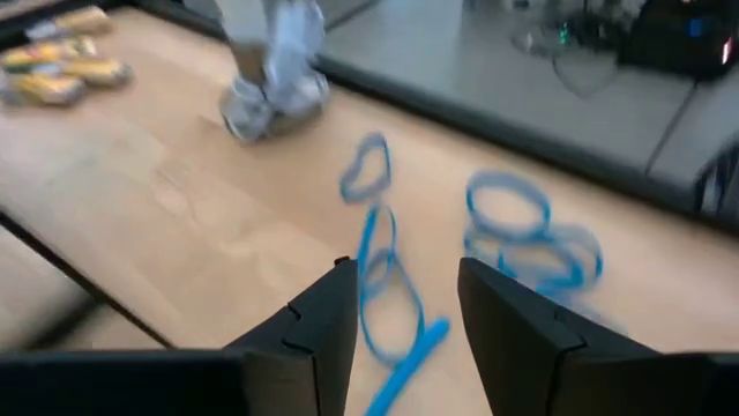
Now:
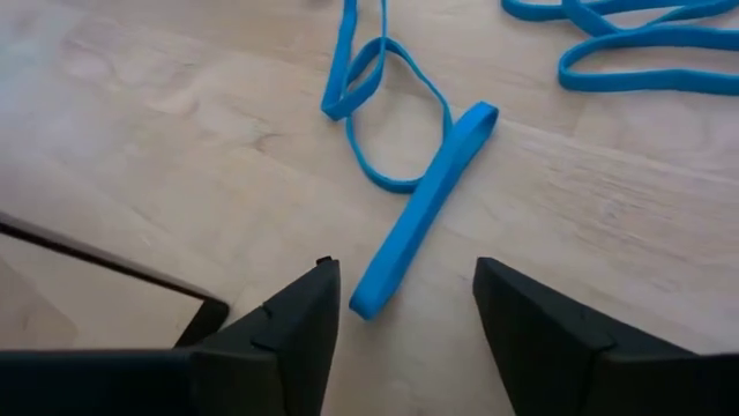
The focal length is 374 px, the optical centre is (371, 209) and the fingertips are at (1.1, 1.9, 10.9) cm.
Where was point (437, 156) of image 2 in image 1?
[413, 347]
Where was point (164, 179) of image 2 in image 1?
[229, 311]
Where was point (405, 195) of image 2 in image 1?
[392, 367]
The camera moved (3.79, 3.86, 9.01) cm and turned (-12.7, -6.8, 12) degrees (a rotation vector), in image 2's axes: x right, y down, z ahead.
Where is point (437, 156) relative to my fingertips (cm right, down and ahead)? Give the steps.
Same point in image 1: (413, 347)
Lens distortion: small
Corrected for the turn = (413, 347) rotated by (12.7, 6.8, -12) degrees = (474, 245)
Shift in y = 245 - 156 = 89 px
Pixels from centre = 245 - 209 = 36 px
Depth = (focal length * move down - pixels from centre * move ahead) / shift = (374 * 3.86 - 36 * 9.01) / 89 = (1443.64 - 324.36) / 89 = 1119.28 / 89 = 12.6 cm
Right of the camera = (x - centre x) * depth / focal length = (437 - 371) * 12.6 / 374 = 2.2 cm
Down from the camera = (y - centre y) * depth / focal length = (156 - 209) * 12.6 / 374 = -1.8 cm
Offset = (right, down, depth) - fingertips = (2.2, -1.8, 12.6) - (1.1, 1.9, 10.9) = (1.1, -3.7, 1.7) cm
Is that point where the fingertips would close? no
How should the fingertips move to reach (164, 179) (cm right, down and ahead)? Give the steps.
Same point in image 1: (229, 311)
Lens distortion: small
Corrected for the turn = (229, 311) rotated by (12.7, 6.8, -12) degrees = (296, 245)
Shift in x = 296 - 164 = 132 px
Pixels from centre = 296 - 371 = -75 px
Depth = (focal length * move right - pixels from centre * move ahead) / shift = (374 * 3.79 - (-75) * 9.01) / 132 = (1417.46 - (-675.75)) / 132 = 2093.21 / 132 = 15.9 cm
Right of the camera = (x - centre x) * depth / focal length = (164 - 371) * 15.9 / 374 = -8.8 cm
Down from the camera = (y - centre y) * depth / focal length = (179 - 209) * 15.9 / 374 = -1.3 cm
Offset = (right, down, depth) - fingertips = (-8.8, -1.3, 15.9) - (1.1, 1.9, 10.9) = (-9.9, -3.2, 5.0) cm
Is that point where the fingertips would close? no
